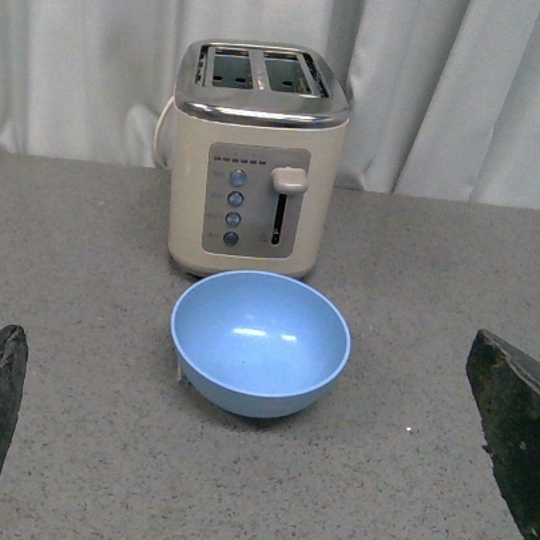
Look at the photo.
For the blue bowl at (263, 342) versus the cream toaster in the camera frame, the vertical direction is down.
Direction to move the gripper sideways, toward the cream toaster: right.
